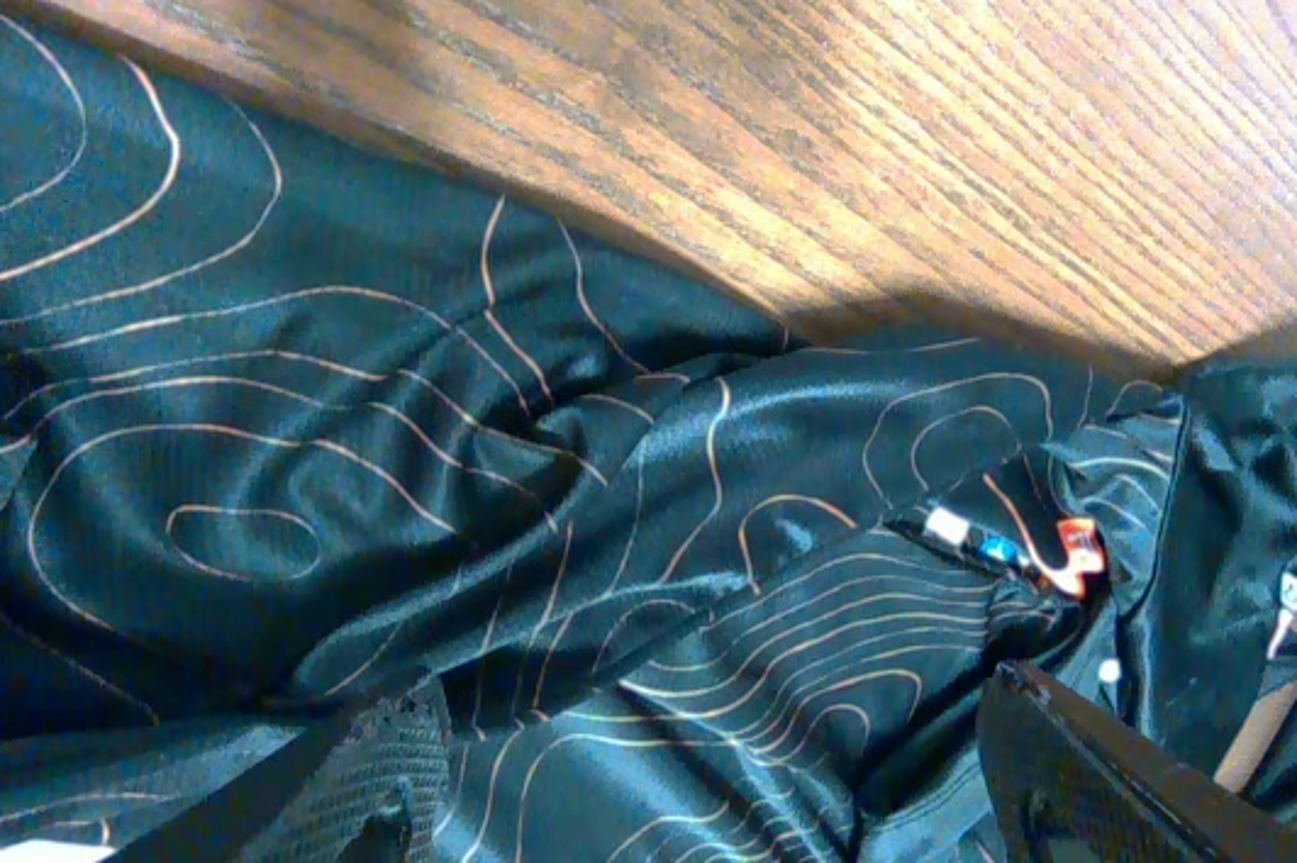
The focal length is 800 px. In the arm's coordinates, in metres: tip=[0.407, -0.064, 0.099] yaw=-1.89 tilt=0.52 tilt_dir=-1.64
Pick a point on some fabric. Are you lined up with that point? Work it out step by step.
Fabric: pixel (359, 437)
Going straight down, the gripper lands at: (499, 451)
Offset right in the image ≈ -0.027 m
Offset up in the image ≈ 0.007 m
Image right, in the arm's axes = (cos(yaw), sin(yaw)) = (cos(-1.89), sin(-1.89)) = (-0.314, -0.949)
Image up, in the arm's axes = (-sin(yaw), cos(yaw)) = (0.949, -0.314)
Move = offset right · image right + offset up · image up = -0.027 · (-0.314, -0.949) + 0.007 · (0.949, -0.314) = (0.015, 0.023) m
Goal = tip + move = (0.407, -0.064) + (0.015, 0.023) = (0.422, -0.041) m
Distance to move = √(0.015² + 0.023²) = 0.027 m
Lined up (within 0.02 m)? 0.027 ≥ 0.02, so no
